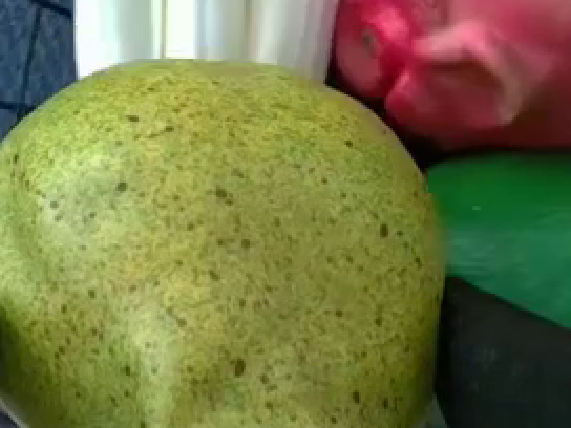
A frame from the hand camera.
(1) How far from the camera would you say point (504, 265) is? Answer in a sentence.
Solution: I'd say 0.144 m.
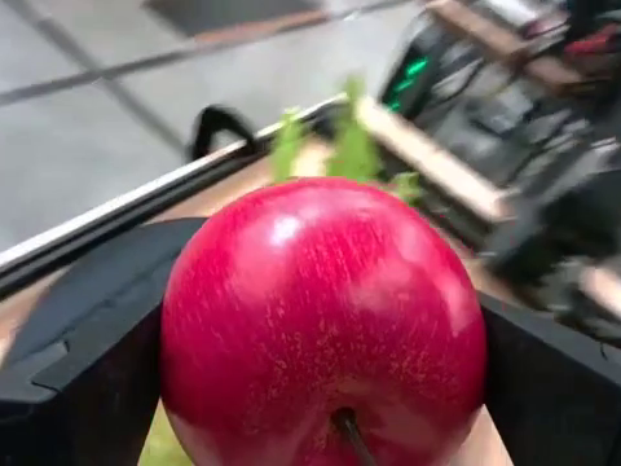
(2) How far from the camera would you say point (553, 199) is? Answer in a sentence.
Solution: I'd say 0.529 m.
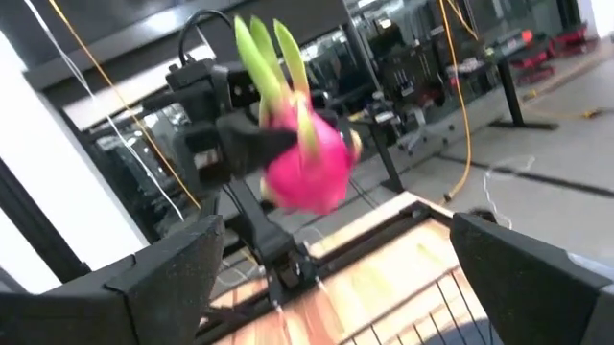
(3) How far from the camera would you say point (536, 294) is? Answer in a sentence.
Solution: I'd say 0.071 m.
